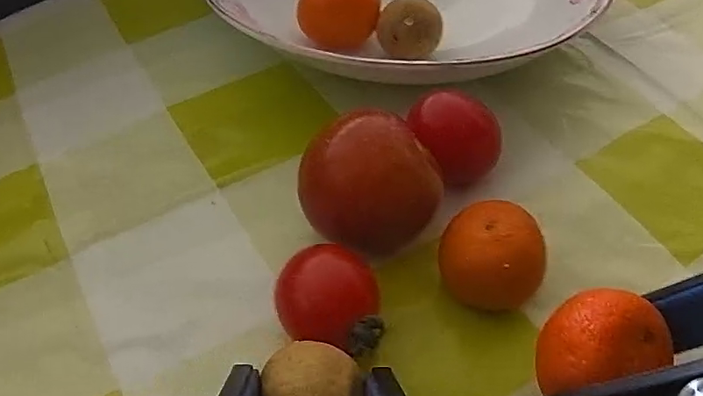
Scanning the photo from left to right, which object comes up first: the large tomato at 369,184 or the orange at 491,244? the large tomato
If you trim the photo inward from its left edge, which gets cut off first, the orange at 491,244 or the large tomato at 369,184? the large tomato
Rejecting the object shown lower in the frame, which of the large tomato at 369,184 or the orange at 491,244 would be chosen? the large tomato
